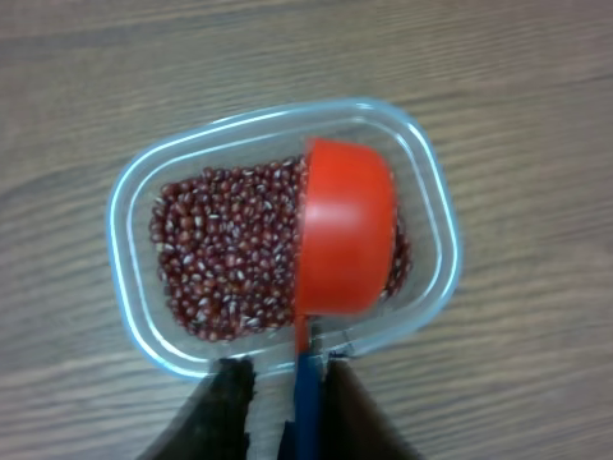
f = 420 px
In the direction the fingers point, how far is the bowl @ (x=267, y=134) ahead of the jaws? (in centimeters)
I'd say 13.0 cm.

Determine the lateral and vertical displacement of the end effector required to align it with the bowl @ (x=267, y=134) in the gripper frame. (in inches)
Aligning the claw with the bowl @ (x=267, y=134) in the gripper frame takes 0.5 in to the left and 1.1 in up.

